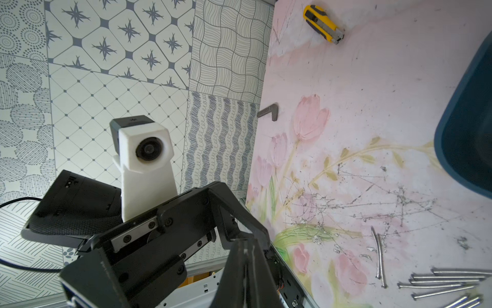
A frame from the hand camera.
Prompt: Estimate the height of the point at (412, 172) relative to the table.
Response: 0.0 cm

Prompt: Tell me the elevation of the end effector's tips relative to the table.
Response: 28.5 cm

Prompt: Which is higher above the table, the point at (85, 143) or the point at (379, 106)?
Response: the point at (85, 143)

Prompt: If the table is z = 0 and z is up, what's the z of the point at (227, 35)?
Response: 13.6 cm

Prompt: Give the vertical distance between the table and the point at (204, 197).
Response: 28.5 cm

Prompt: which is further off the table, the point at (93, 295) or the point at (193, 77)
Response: the point at (93, 295)

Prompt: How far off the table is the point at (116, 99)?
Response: 45.1 cm

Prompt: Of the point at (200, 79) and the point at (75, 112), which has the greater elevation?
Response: the point at (75, 112)

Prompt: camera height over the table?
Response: 32.8 cm

